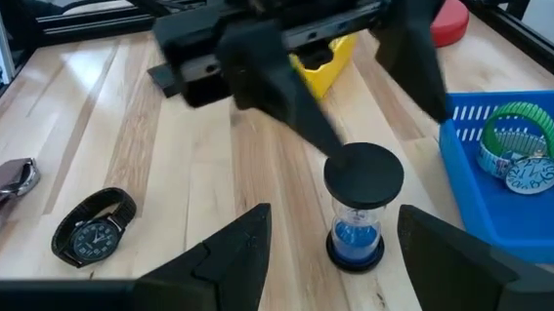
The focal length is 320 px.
Q1. You're looking through the wrist camera. How would you move to aim straight at the blue basket at (553, 226) (cm)?
A1. right: 19.0; down: 8.1

Q2. You're looking through the wrist camera. How would you move to aim straight at the black wristwatch at (88, 234) (cm)?
A2. left: 18.4; down: 8.5

Q3. Looking at the image, is the green-strapped watch at (518, 157) situated on the gripper's left or right?
A3. right

Q4. What advance is still needed to bring the fingertips level with the green-strapped watch at (518, 157) (cm)?
A4. 16.6

Q5. How far is the blue basket at (553, 226) in front of your fingers, counting only the direction they point (cm)?
A5. 12.5

